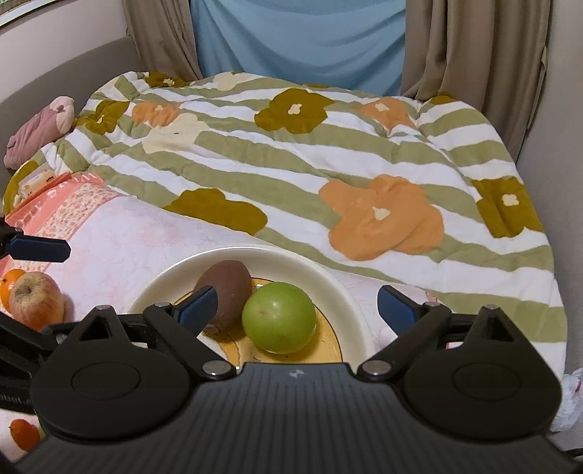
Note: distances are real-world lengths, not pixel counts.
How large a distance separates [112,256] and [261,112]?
0.722 metres

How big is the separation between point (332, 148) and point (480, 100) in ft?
2.392

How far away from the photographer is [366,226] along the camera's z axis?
1.713 ft

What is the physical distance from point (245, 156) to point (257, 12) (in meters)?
0.969

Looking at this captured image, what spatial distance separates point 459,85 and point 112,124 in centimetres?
135.0

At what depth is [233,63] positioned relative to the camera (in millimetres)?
1309

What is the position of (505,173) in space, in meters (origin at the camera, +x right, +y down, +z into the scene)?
(0.600, -0.150, 0.594)

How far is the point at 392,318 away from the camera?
0.113 meters

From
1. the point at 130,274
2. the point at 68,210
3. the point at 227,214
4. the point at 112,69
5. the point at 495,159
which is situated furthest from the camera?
the point at 112,69

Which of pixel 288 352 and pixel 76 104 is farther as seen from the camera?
pixel 76 104

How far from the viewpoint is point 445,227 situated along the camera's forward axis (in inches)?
19.52

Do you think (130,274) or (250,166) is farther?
(250,166)

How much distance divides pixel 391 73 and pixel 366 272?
1.077 meters

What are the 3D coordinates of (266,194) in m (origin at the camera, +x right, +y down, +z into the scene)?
(-0.064, -0.069, 0.591)

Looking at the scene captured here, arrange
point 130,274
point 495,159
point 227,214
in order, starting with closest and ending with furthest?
point 130,274, point 227,214, point 495,159

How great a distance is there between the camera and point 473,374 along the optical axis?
4.6 centimetres

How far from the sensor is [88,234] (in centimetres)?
28.9

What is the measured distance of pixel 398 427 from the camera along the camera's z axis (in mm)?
37

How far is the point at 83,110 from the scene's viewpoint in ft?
2.956

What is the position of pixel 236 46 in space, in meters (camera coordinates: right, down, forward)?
(-0.323, -0.983, 1.229)

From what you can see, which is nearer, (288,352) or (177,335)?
(177,335)

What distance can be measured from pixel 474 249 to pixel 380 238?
20.2cm

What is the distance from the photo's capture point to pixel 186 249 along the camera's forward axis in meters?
0.271
